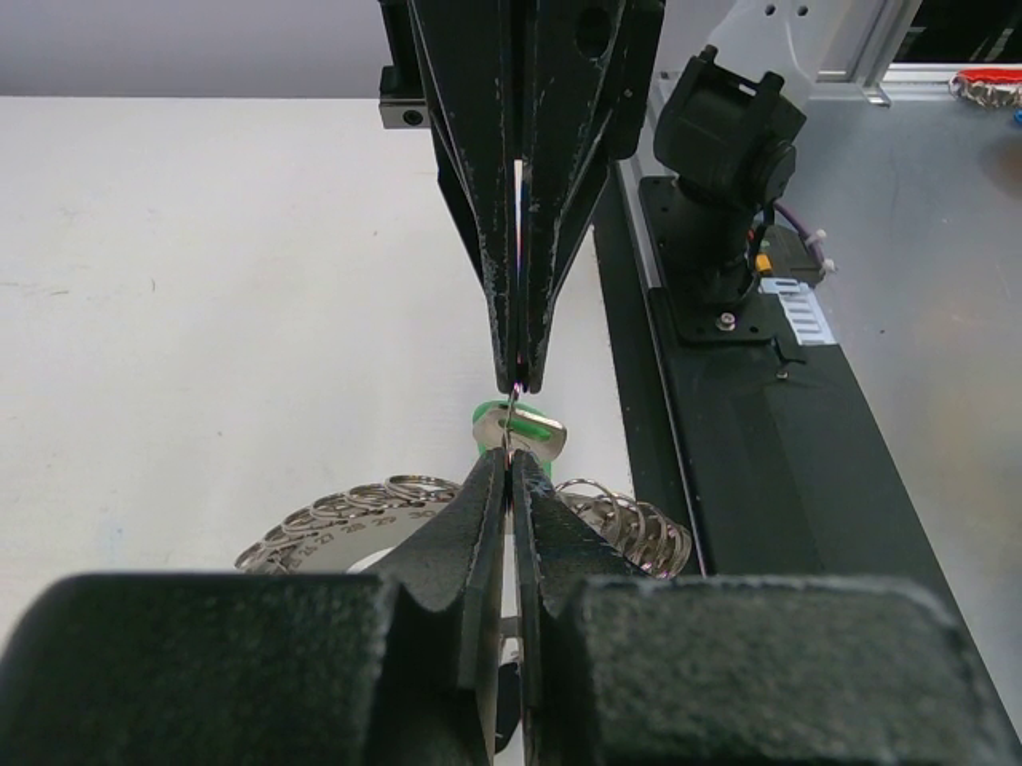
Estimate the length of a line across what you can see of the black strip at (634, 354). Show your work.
True size ≈ 3.2 cm
Opposite edges: (613, 359), (654, 351)
Apparent size = √((654 - 613)² + (359 - 351)²) = 42 px
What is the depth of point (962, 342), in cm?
46.2
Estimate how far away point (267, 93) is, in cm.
68.8
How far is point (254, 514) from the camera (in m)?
0.363
